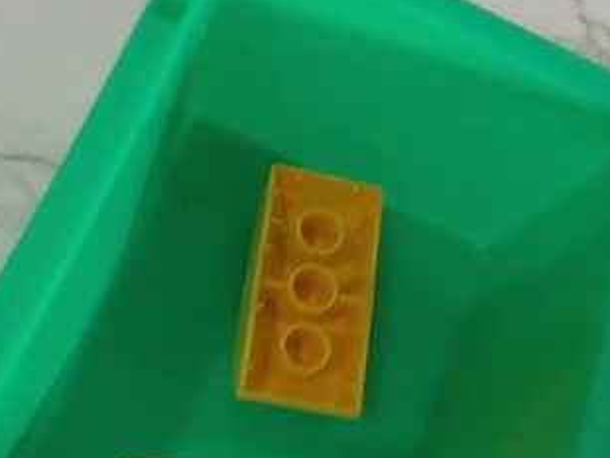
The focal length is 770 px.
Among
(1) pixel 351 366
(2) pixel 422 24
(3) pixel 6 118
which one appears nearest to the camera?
(2) pixel 422 24

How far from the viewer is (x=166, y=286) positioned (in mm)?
214

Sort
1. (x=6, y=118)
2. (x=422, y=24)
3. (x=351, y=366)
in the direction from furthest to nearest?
(x=6, y=118), (x=351, y=366), (x=422, y=24)

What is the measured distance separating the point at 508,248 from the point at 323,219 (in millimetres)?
57

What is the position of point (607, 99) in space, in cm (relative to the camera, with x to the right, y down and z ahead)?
(6.6, -2.8, 17.9)

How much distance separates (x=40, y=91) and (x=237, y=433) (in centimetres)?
11.6

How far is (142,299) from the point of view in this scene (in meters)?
0.211

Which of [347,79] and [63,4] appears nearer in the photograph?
[347,79]

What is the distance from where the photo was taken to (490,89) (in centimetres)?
18.3

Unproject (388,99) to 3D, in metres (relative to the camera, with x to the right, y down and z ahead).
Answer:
(0.020, -0.032, 0.196)

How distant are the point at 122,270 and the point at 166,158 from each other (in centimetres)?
3.5

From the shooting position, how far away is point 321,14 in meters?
0.180

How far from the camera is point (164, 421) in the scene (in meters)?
0.201

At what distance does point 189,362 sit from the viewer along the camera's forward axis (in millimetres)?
208

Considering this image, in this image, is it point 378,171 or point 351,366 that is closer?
point 351,366

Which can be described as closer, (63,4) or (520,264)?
(520,264)

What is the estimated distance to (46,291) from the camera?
12.9 centimetres

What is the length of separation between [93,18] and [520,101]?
0.132 meters

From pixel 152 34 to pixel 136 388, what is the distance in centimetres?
9.6

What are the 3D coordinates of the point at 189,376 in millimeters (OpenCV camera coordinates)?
(-32, 41, 207)

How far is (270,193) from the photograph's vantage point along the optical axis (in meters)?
0.206

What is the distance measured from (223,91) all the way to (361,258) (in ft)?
0.198

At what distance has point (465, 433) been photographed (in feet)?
0.637
